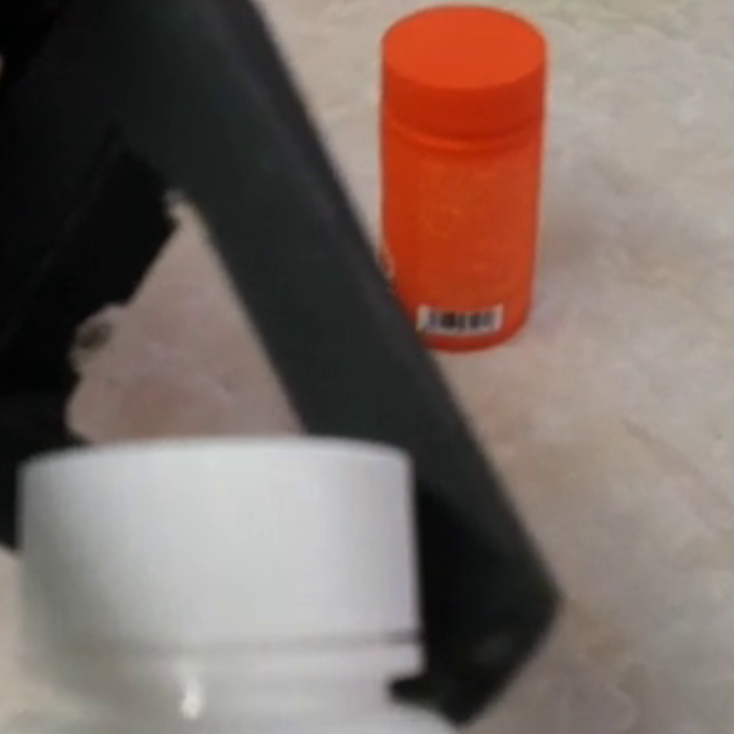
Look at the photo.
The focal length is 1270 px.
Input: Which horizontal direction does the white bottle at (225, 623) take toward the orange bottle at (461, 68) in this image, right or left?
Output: right
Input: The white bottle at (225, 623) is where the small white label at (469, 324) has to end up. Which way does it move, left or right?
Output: left
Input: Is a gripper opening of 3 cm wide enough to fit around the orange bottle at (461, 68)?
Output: Nope.
